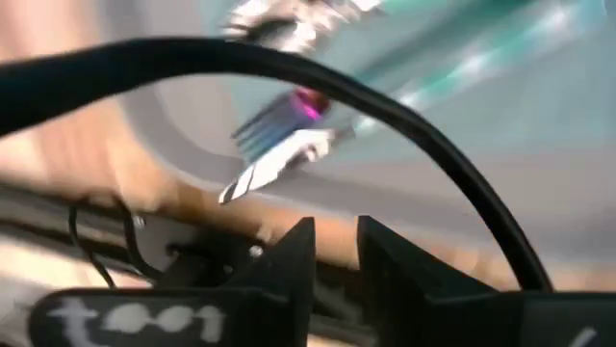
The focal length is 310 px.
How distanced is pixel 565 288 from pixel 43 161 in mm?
456

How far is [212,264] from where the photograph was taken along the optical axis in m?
0.254

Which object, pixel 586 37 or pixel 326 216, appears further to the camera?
pixel 326 216

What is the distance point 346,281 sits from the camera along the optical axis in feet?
0.860

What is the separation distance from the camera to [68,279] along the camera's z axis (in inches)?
15.17

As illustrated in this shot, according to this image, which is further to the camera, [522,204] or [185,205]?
[185,205]

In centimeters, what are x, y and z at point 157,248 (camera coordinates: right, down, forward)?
(-13.8, 6.5, 28.0)

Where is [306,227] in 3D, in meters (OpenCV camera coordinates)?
(-0.001, 0.016, 0.095)

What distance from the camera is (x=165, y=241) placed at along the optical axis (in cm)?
27.4

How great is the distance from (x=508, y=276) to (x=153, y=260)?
302 millimetres

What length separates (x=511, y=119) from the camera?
178mm

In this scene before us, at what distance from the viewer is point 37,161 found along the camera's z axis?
11.41 inches

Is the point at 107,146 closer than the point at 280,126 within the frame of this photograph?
No

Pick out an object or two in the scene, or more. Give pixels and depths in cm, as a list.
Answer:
- cutlery [274, 159]: 22.3 cm

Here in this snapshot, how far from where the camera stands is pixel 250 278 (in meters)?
0.065

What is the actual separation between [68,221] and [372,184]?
0.987 ft

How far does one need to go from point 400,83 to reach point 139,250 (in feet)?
0.878

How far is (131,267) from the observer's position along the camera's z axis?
0.321 meters
